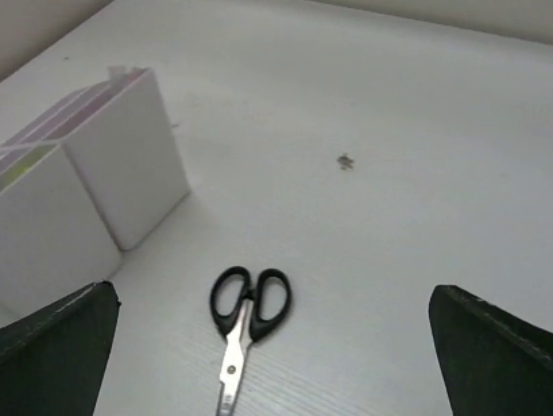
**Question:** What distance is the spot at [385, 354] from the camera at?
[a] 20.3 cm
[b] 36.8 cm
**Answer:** [b] 36.8 cm

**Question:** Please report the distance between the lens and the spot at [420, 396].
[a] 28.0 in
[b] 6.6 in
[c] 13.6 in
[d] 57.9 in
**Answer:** [c] 13.6 in

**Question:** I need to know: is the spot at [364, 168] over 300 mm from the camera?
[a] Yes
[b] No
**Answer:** [a] Yes

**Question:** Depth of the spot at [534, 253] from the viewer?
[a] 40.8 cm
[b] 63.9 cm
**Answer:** [a] 40.8 cm

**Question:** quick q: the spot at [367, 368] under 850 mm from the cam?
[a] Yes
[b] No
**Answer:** [a] Yes

